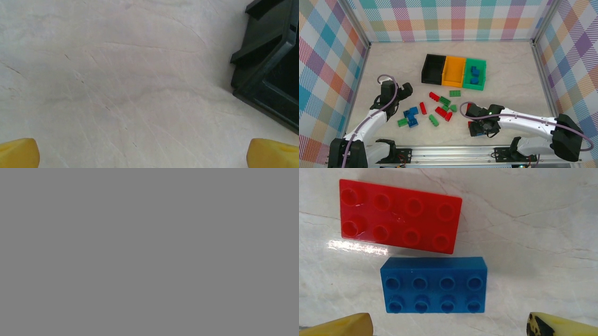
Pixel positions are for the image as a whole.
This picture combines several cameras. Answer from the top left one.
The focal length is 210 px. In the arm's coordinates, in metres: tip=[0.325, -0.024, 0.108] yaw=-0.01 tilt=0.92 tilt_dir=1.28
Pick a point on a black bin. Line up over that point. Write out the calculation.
Black bin: at (272, 49)
Going straight down, the gripper lands at: (104, 156)
Offset right in the picture ≈ 0.138 m
Offset up in the picture ≈ 0.090 m
Picture right, in the arm's axes = (cos(yaw), sin(yaw)) = (cos(-0.01), sin(-0.01)) = (1.000, -0.010)
Picture up, in the arm's axes = (-sin(yaw), cos(yaw)) = (0.010, 1.000)
Move = offset right × picture right + offset up × picture up = 0.138 × (1.000, -0.010) + 0.090 × (0.010, 1.000) = (0.139, 0.089) m
New position = tip + move = (0.325, -0.024) + (0.139, 0.089) = (0.464, 0.065) m
Distance to move = √(0.139² + 0.089²) = 0.165 m
Already lined up (within 0.02 m)? 0.165 ≥ 0.02, so no
